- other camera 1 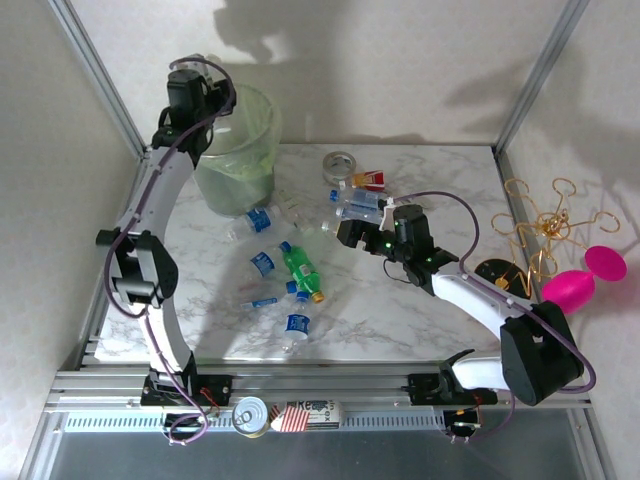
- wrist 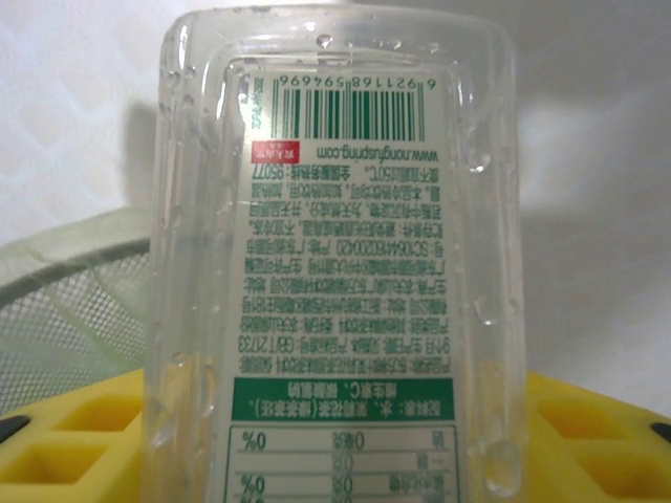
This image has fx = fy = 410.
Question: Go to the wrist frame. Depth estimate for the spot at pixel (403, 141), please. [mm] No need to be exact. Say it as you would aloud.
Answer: sixty-six millimetres

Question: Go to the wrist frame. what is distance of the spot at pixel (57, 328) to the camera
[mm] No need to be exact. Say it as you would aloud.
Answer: one hundred seventy-seven millimetres

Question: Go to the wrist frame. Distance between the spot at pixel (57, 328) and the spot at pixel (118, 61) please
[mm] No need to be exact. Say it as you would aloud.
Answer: one hundred forty-five millimetres

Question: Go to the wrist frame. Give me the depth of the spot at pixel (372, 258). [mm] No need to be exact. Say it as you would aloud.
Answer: sixty-two millimetres

